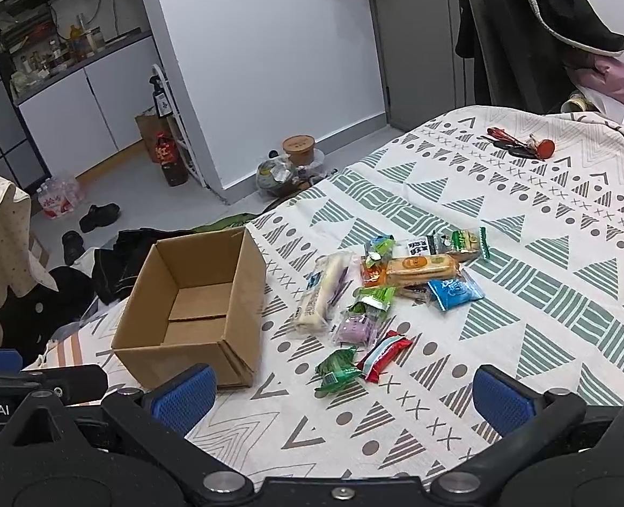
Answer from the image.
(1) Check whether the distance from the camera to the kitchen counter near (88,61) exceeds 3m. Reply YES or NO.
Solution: NO
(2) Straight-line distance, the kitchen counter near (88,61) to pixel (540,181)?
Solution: 2.51m
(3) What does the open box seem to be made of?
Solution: It seems to be made of brown cardboard.
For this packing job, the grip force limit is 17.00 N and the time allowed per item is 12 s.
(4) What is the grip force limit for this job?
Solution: The grip force limit is 17.00 N.
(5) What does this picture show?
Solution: A gripper is facing a bed with a patterned cover, where an open box sits beside a pile of packaged snacks, with a room and counter in the background.
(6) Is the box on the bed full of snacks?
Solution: No, the box looks empty.
